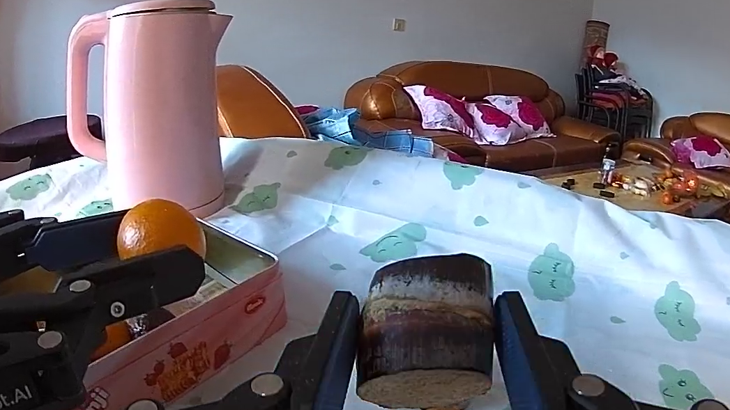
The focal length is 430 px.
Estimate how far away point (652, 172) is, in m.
2.098
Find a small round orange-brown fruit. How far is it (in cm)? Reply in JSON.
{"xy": [157, 223], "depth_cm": 13.5}
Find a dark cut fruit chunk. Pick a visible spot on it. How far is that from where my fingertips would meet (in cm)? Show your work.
Where the fingertips would meet: pixel (426, 310), depth ≈ 12.9 cm
Dark cut fruit chunk: pixel (424, 352), depth ≈ 9.6 cm
Ahead = object depth − fingertip depth = 9.6 − 12.9 = -3.3 cm
Right of the fingertips ≈ -0.1 cm
Down from the fingertips ≈ 0.1 cm
Distance = √(ahead² + right² + down²) = √((-3.3)² + (-0.1)² + 0.1²) = 3.3 cm
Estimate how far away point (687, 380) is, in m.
0.233
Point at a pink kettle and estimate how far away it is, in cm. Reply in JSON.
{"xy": [160, 148], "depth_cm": 36.5}
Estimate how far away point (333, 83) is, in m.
2.732
